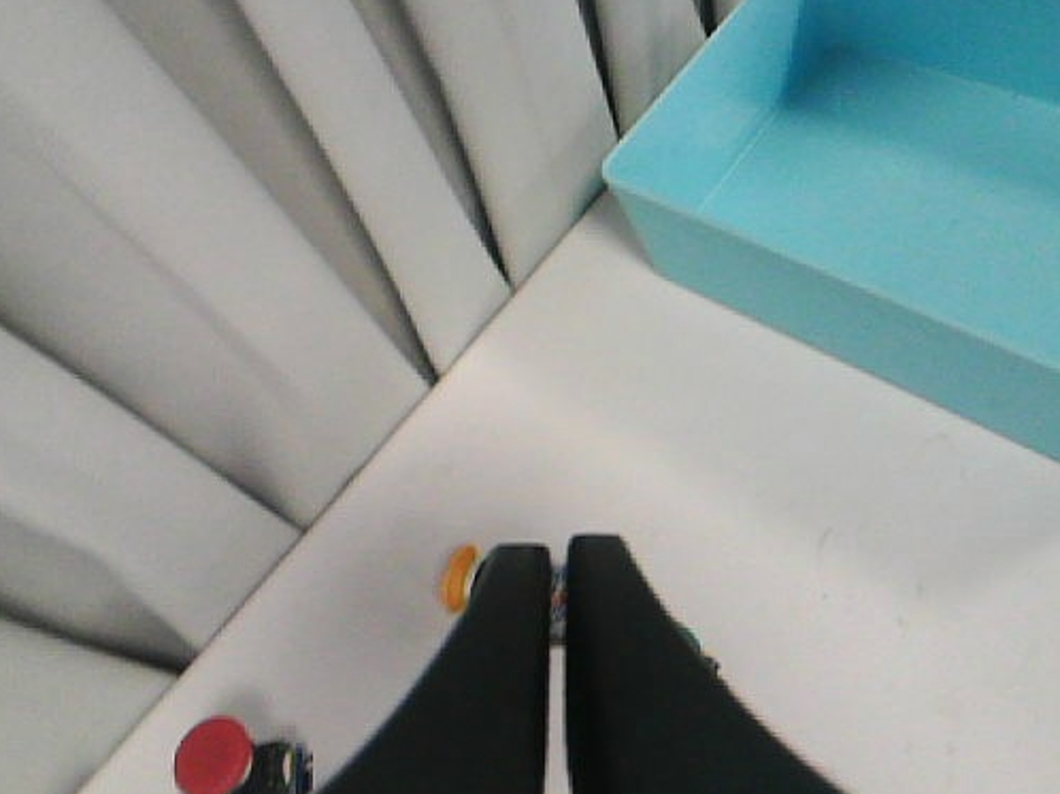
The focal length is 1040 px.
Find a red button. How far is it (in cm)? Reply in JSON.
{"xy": [213, 756], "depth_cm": 49.1}
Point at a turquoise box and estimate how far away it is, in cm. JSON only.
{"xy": [961, 164], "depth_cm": 64.2}
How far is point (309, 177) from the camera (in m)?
0.506
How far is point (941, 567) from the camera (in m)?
0.520
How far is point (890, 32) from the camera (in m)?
0.686
